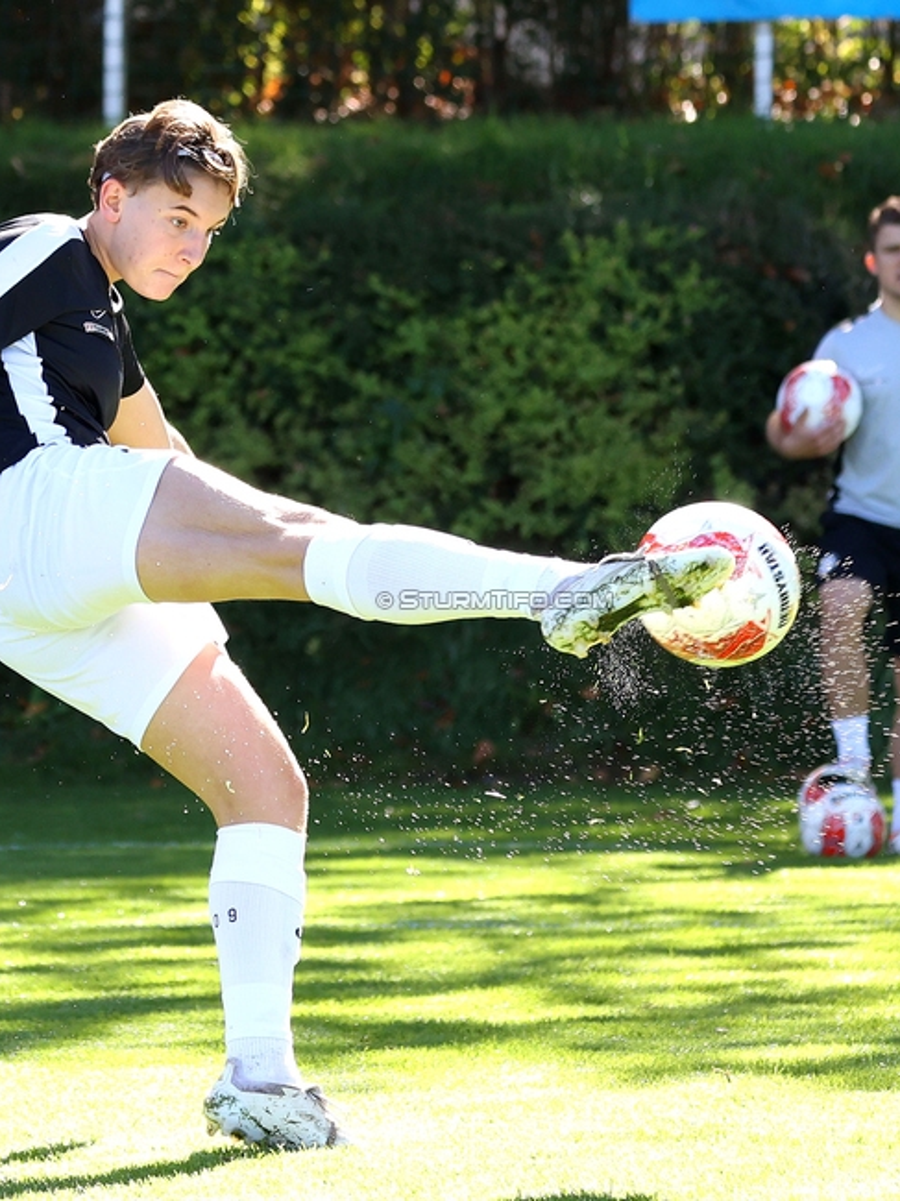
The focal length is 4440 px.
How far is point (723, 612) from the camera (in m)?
8.172
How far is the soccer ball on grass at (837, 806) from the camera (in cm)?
1530.5
